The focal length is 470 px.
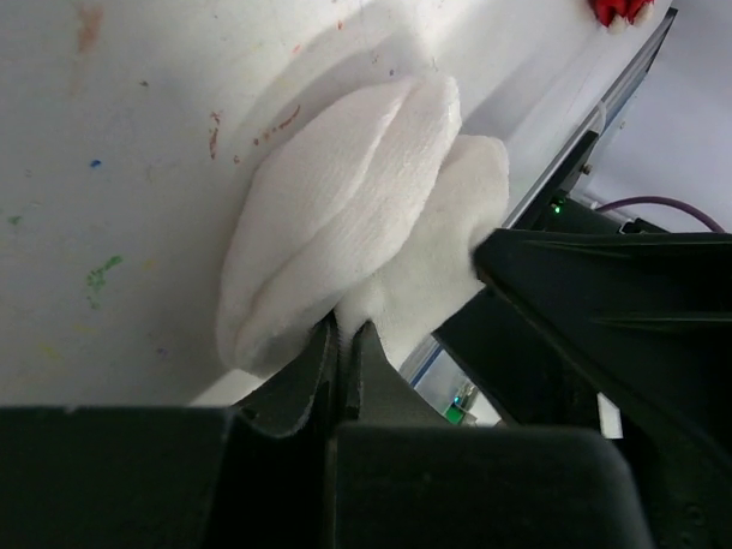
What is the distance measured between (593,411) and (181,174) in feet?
0.562

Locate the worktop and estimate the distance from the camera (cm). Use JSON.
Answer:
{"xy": [108, 163], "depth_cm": 7.0}

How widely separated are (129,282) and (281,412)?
3.7cm

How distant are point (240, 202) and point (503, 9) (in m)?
0.113

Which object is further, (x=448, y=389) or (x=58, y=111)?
(x=448, y=389)

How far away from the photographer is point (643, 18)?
0.241 meters

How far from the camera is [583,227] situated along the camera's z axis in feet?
1.235

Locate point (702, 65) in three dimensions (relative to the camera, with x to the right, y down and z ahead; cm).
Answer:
(36.6, -22.7, 50.2)

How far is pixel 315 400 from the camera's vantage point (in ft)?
0.273

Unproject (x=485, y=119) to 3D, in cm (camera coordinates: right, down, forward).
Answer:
(4.9, -6.4, 19.3)

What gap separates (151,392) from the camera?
0.109 m

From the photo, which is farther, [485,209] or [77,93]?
[485,209]

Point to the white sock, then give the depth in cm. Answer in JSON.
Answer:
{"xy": [347, 210], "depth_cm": 10.5}

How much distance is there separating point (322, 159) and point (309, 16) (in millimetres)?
27

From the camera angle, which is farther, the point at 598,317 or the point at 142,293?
the point at 598,317

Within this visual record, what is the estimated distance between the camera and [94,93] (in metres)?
0.063

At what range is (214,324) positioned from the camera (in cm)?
11.5

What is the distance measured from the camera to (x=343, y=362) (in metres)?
0.112

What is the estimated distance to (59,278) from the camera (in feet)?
0.242
